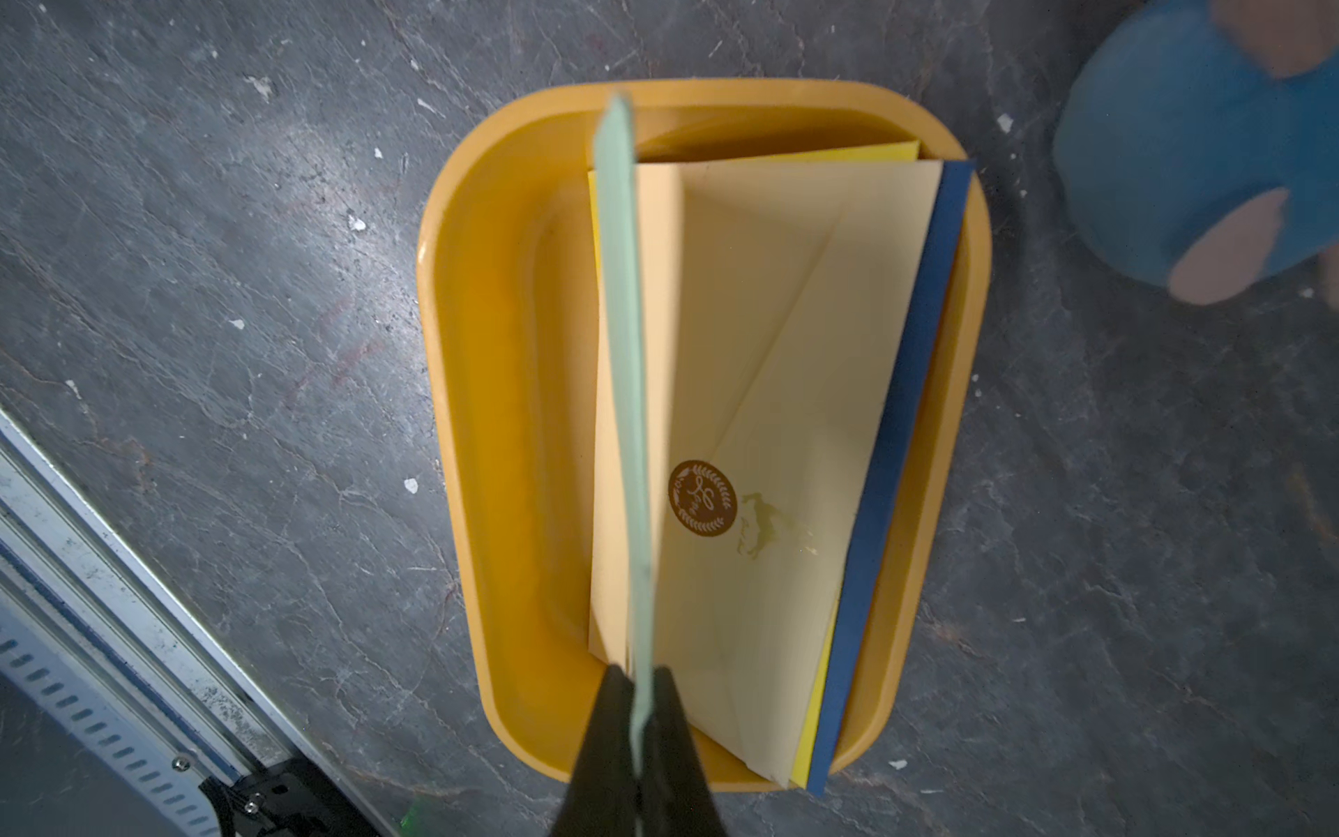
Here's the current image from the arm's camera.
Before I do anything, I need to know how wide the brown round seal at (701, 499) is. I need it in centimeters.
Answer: It measures about 2.8 centimeters.
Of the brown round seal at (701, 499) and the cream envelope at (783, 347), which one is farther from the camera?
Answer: The brown round seal is the more distant one.
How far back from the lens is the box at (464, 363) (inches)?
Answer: Estimated at 6.2 inches.
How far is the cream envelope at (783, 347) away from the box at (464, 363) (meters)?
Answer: Around 0.104 meters.
